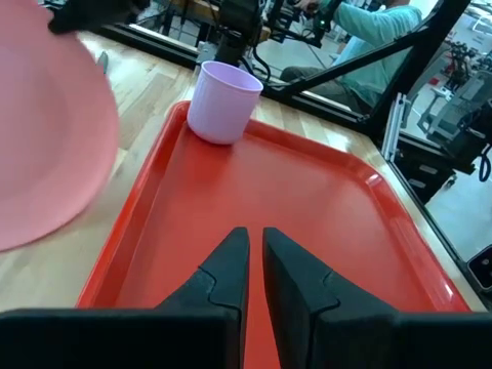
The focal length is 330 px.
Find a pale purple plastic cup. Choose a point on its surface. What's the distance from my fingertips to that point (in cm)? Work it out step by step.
Where the fingertips would meet: at (259, 245), depth ~ 11.0 cm
Pale purple plastic cup: at (228, 90), depth ~ 40.9 cm
Ahead = object depth - fingertip depth = 40.9 - 11.0 = 29.9 cm
Right of the fingertips ~ -1.1 cm
Down from the fingertips ~ -13.8 cm
Total distance = sqrt(ahead**2 + right**2 + down**2) = sqrt(29.9**2 + (-1.1)**2 + (-13.8)**2) = 32.9 cm
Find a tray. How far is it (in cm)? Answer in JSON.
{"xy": [275, 180], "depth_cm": 45.0}
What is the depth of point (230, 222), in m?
0.347
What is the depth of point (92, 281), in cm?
21.7
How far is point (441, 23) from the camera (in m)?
0.616
